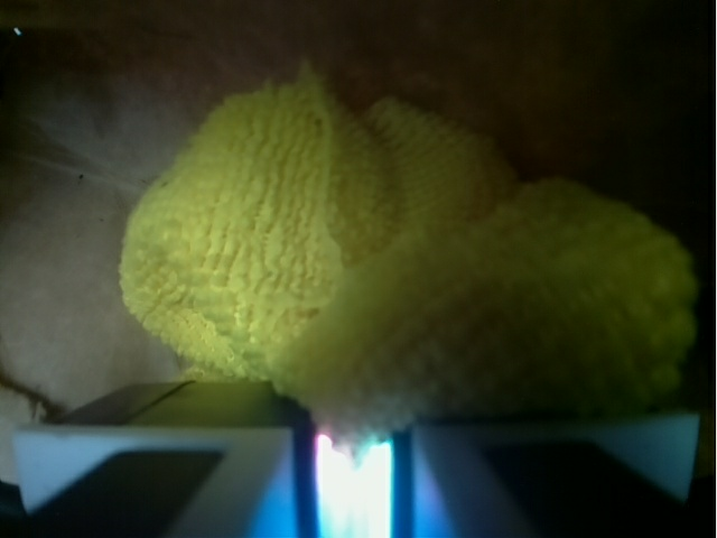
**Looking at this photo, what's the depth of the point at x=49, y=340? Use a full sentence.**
From the lens, the point at x=49, y=340 is about 66 mm away.

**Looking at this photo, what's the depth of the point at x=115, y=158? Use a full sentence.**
From the lens, the point at x=115, y=158 is about 82 mm away.

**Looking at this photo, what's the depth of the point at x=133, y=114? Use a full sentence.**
From the lens, the point at x=133, y=114 is about 78 mm away.

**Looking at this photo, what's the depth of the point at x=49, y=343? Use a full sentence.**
From the lens, the point at x=49, y=343 is about 66 mm away.

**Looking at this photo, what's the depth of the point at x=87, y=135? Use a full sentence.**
From the lens, the point at x=87, y=135 is about 80 mm away.

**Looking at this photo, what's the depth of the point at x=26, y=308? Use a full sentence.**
From the lens, the point at x=26, y=308 is about 67 mm away.

